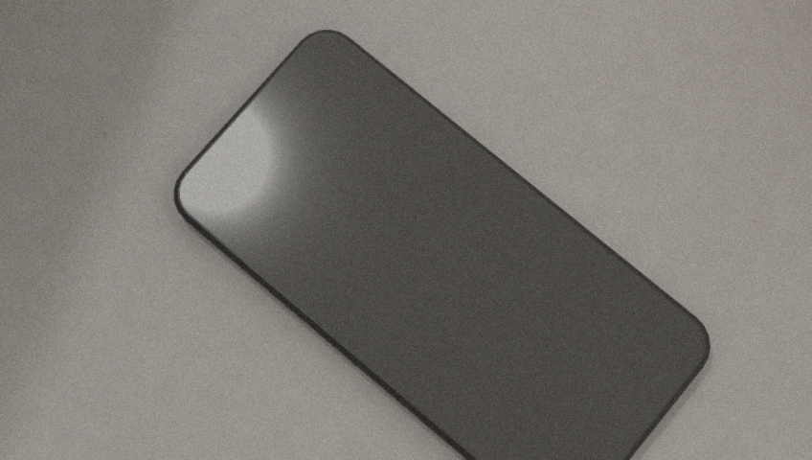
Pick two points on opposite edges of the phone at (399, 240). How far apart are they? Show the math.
True size ≈ 14.5 cm
Edge pixels: (238, 111), (645, 439)
Size in pixels = √((645 - 238)² + (439 - 111)²) = 523 px
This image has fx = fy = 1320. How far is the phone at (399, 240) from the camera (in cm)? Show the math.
Depth = focal length · true size / size in pixels = 1320 · 14.5 / 523 = 36.6 cm
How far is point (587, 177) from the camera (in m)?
0.378
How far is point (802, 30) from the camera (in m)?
0.387
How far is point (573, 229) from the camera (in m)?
0.366
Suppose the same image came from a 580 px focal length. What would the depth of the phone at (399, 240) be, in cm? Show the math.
Depth = focal length · true size / size in pixels = 580 · 14.5 / 523 = 16.1 cm
